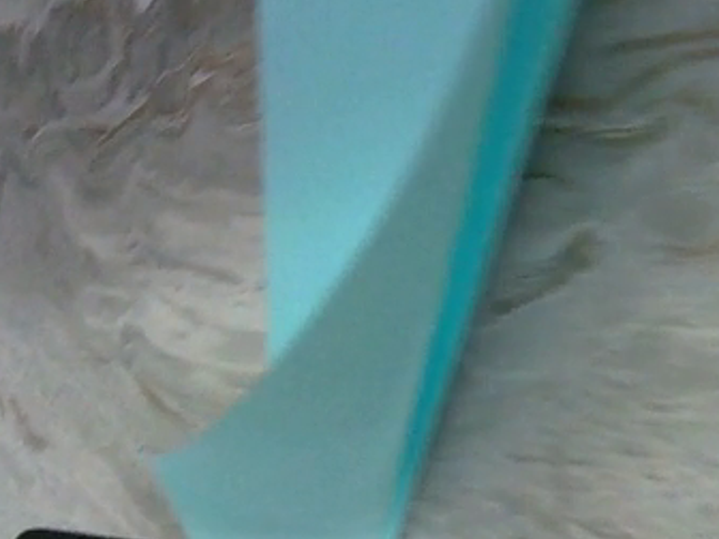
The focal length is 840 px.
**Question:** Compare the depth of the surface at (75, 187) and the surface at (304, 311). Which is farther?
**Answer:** The surface at (75, 187).

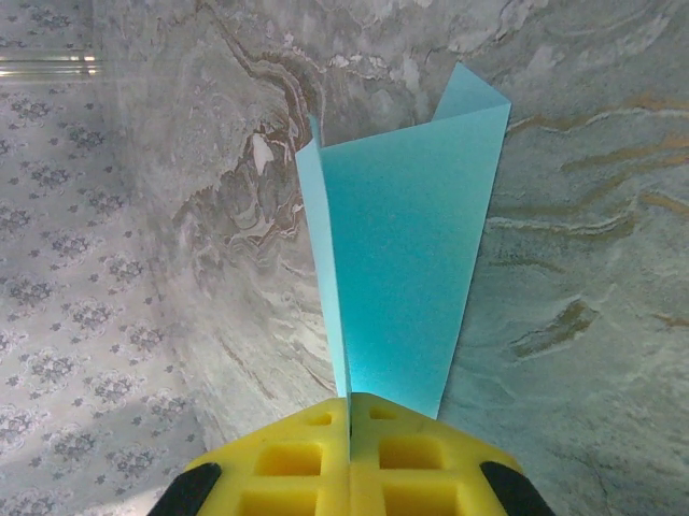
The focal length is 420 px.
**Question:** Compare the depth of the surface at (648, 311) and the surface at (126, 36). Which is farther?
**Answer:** The surface at (126, 36).

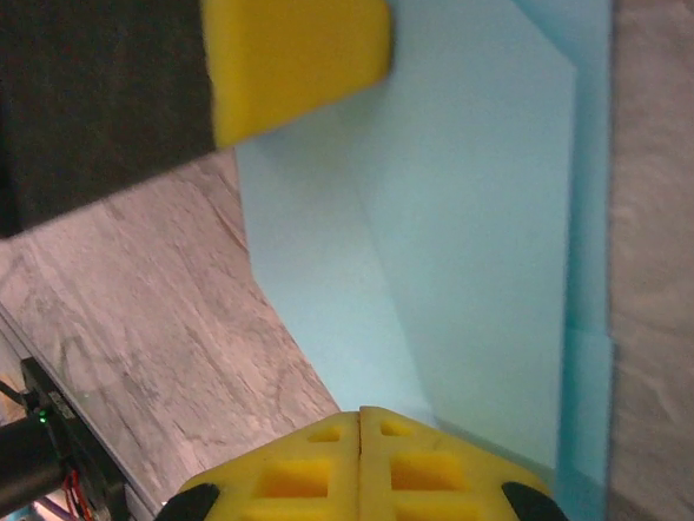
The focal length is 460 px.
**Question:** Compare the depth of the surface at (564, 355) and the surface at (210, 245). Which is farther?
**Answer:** The surface at (210, 245).

